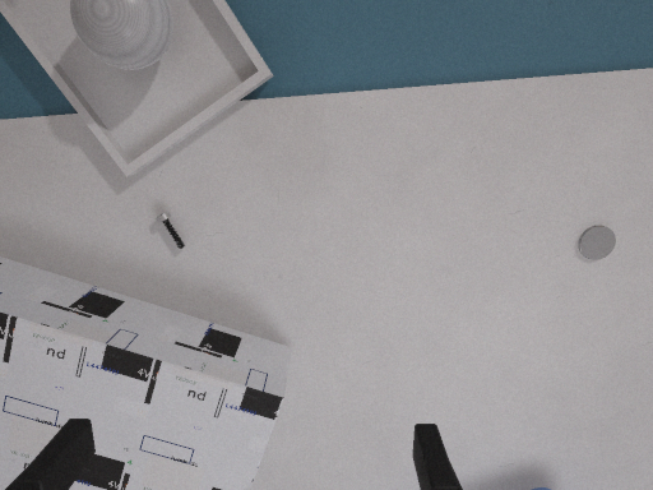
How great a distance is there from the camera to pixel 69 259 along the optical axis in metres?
0.244

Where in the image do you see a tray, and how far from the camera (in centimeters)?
(153,93), 21.8 centimeters

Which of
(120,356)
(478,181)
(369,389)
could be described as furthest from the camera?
(369,389)

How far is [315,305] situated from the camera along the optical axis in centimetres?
25.0

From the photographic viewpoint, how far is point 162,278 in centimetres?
24.6

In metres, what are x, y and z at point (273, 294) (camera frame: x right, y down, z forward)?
(-0.029, 0.027, 0.249)

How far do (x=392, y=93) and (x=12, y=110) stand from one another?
7.48 inches

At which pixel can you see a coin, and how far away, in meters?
(597, 243), 0.238 meters

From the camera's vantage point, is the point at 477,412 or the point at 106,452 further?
the point at 477,412

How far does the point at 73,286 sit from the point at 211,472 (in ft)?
0.393

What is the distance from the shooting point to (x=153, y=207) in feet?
0.774

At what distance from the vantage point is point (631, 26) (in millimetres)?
215

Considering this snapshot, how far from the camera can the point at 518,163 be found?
23.0cm

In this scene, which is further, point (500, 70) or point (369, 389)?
point (369, 389)

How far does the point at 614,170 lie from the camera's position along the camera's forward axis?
0.230 metres

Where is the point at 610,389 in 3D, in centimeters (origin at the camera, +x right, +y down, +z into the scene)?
(16.6, 8.5, 26.4)

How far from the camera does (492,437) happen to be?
10.75 inches

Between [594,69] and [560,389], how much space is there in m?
0.176

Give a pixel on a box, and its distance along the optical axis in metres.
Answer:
(132, 387), 0.208 metres

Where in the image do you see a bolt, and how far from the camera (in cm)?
(170, 229), 23.3 cm

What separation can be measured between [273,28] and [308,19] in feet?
0.056
